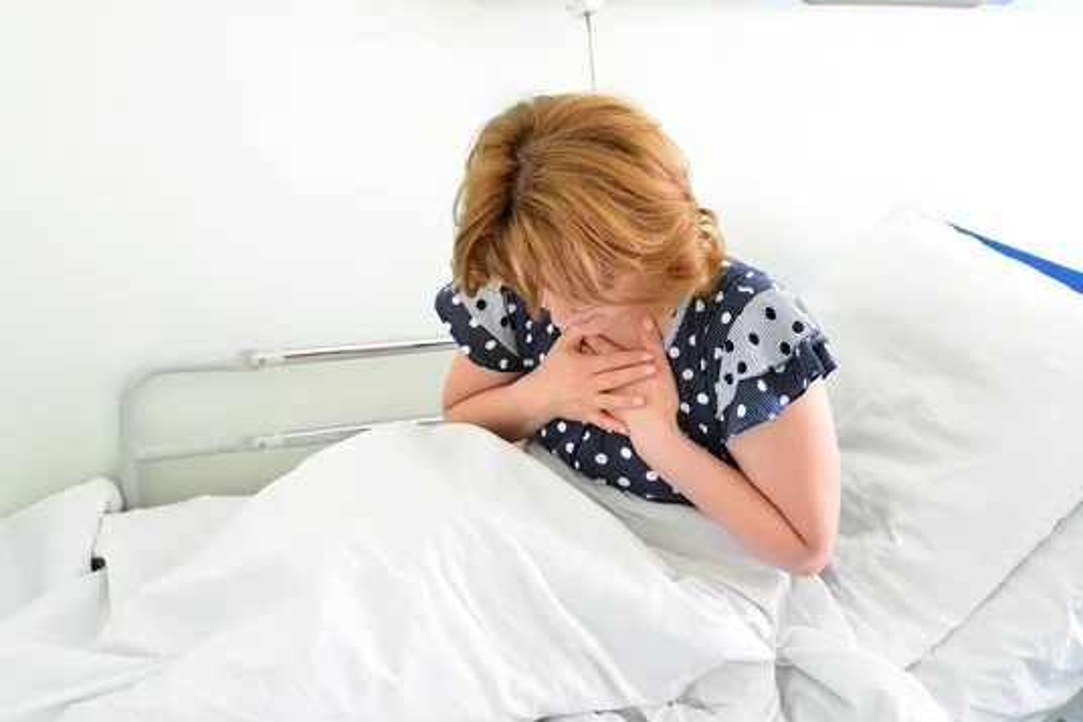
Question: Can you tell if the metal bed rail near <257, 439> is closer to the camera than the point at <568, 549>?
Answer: no

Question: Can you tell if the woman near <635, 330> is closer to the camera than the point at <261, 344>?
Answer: yes

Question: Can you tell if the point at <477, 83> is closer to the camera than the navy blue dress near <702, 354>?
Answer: no

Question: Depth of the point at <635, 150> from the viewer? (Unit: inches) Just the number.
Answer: 48.8

